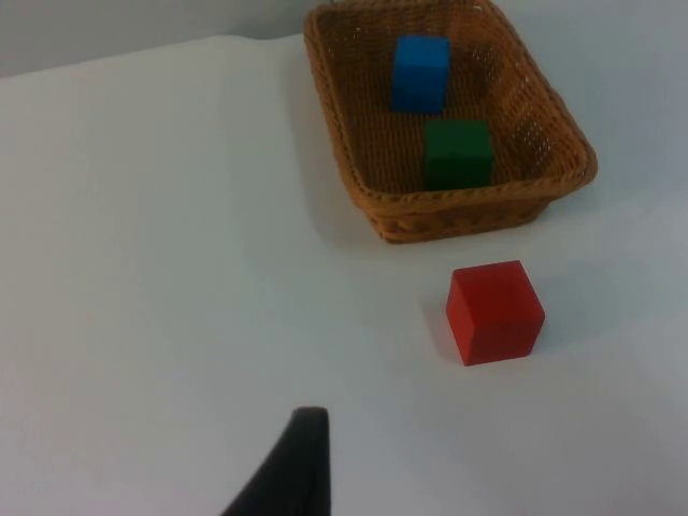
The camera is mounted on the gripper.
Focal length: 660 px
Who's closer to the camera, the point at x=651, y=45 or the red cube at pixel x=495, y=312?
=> the red cube at pixel x=495, y=312
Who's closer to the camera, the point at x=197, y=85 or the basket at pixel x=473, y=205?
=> the basket at pixel x=473, y=205
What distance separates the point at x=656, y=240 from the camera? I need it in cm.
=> Looks like 54.3 centimetres.
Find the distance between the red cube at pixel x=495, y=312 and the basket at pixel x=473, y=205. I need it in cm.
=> roughly 9.1 centimetres
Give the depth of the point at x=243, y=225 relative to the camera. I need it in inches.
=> It's 21.5 inches away.
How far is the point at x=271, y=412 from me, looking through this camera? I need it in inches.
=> Approximately 17.1 inches.
